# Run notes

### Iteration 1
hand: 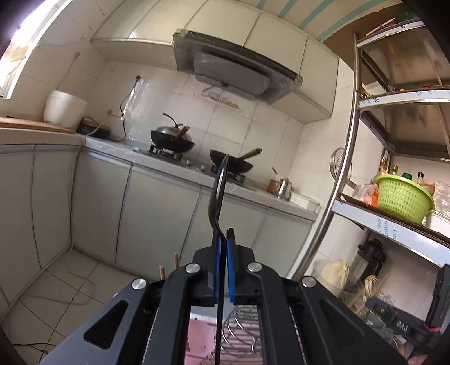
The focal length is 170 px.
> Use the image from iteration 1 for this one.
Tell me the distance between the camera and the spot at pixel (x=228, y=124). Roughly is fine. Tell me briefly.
That's 1.4 m.
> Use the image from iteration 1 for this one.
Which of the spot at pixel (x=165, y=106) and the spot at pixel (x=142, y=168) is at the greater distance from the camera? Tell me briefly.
The spot at pixel (x=165, y=106), I'd say.

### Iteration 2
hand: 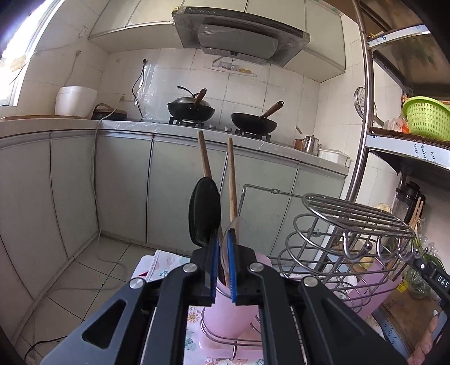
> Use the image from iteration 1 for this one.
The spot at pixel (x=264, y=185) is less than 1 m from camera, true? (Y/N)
N

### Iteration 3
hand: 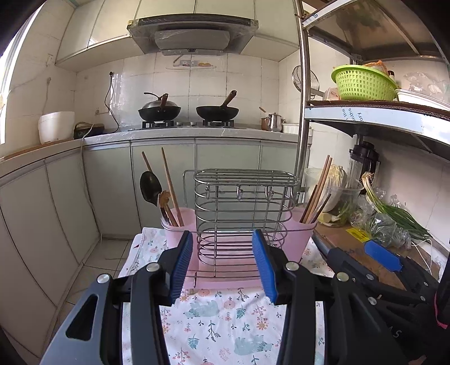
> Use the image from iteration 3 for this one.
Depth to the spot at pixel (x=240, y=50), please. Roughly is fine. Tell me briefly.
1.1 m, roughly.
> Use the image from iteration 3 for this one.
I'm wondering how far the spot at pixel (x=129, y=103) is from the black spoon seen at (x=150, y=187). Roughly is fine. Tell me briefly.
Approximately 1.5 m.
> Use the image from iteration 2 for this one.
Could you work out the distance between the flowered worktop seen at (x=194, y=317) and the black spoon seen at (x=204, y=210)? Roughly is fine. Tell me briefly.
0.2 m or so.
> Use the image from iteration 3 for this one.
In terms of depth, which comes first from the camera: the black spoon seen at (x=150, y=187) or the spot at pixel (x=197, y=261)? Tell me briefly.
Should be the black spoon seen at (x=150, y=187).
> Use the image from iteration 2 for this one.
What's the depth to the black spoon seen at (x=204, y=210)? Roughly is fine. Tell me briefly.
Approximately 0.1 m.
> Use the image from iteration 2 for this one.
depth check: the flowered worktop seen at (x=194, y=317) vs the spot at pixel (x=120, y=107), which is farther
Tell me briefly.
It would be the spot at pixel (x=120, y=107).
